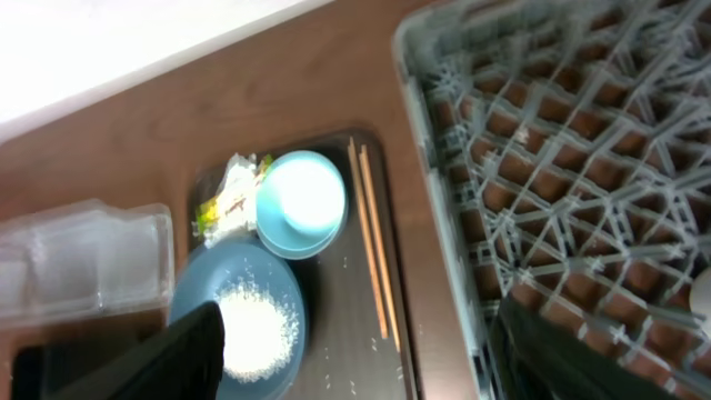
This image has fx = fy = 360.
(1) How wide is the light-blue bowl at pixel (x=292, y=243) where the fingers would close on it?
Solution: About 0.114 meters.
